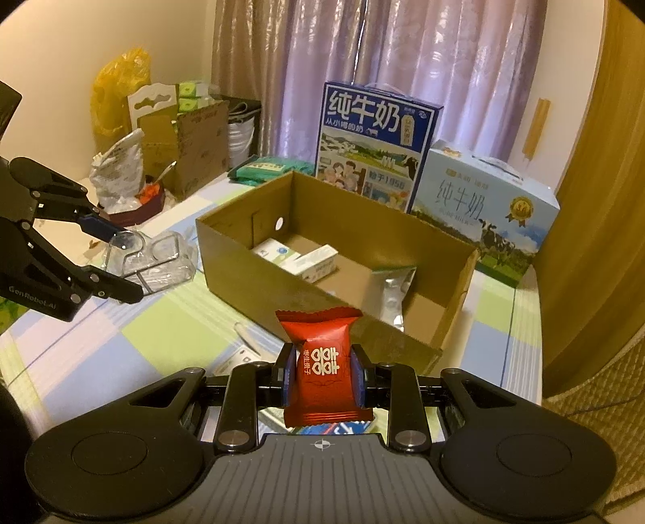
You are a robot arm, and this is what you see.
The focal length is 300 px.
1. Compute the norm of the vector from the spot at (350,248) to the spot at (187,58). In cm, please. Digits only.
186.1
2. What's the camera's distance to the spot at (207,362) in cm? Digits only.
36.4
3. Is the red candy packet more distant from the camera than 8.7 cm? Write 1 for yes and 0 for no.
1
